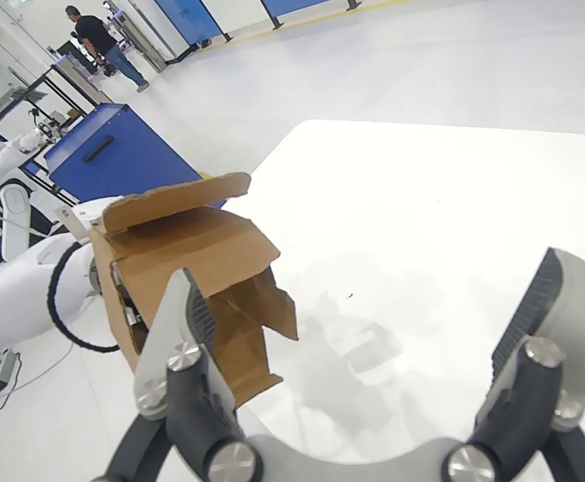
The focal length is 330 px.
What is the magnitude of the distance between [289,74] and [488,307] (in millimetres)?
3418

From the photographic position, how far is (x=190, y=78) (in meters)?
5.358

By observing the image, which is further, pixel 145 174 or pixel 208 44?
pixel 208 44

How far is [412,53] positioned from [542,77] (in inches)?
41.91

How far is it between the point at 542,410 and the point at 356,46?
340.0 cm

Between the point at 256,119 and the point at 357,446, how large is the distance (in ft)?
9.665

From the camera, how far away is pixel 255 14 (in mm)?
4784

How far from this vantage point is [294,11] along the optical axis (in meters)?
4.636

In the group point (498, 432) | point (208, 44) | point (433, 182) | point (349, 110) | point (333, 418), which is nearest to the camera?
point (498, 432)

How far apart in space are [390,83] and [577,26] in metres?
1.105

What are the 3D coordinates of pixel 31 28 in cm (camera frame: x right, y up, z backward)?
(-423.6, 344.3, -560.5)

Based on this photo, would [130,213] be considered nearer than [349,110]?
Yes

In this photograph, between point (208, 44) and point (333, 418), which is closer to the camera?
point (333, 418)

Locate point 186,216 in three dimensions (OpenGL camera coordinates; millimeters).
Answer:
(-62, 16, -210)

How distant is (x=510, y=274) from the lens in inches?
14.53

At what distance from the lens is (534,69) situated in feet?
4.972

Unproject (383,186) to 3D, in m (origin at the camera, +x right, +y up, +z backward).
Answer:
(0.176, 0.105, -0.589)

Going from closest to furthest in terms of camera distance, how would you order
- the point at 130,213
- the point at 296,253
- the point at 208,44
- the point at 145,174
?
the point at 130,213 < the point at 296,253 < the point at 145,174 < the point at 208,44

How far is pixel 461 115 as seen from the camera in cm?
160.2

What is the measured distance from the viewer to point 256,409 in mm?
450

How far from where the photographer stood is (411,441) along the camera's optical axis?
32.5 cm

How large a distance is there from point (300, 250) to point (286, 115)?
235.5 cm

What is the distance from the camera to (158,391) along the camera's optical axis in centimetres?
9.0
